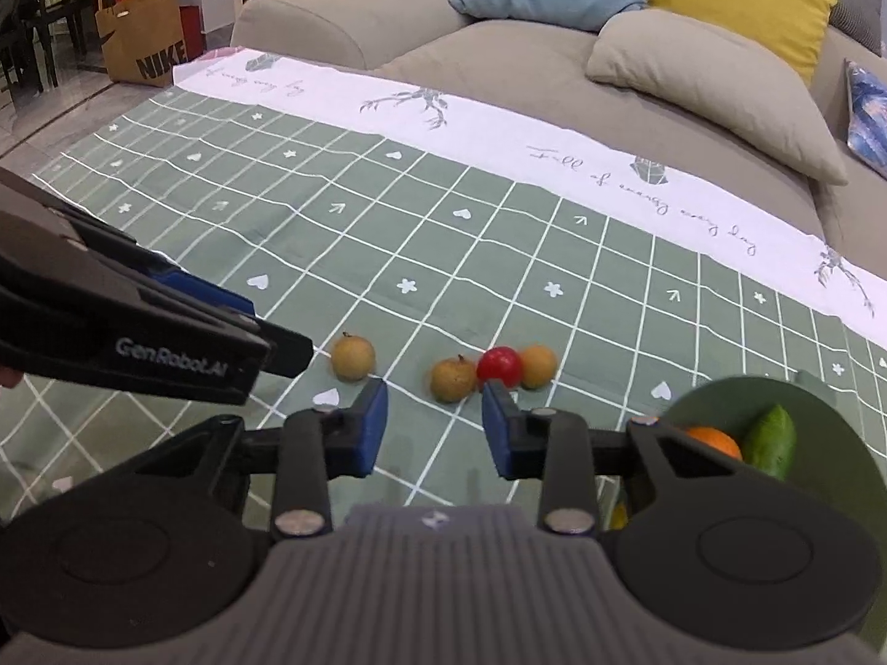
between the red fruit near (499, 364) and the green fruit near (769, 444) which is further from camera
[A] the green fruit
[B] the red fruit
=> B
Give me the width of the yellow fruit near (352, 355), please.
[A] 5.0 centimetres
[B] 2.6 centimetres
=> B
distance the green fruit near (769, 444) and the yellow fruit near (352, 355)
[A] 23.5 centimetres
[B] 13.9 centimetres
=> A
